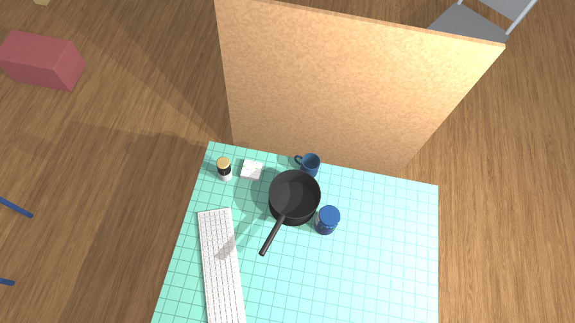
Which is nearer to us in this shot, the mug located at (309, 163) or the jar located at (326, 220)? The jar
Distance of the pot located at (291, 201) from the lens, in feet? 4.9 feet
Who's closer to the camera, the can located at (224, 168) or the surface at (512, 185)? The can located at (224, 168)
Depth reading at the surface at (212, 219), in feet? 4.6 feet
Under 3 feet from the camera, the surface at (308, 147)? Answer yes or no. No
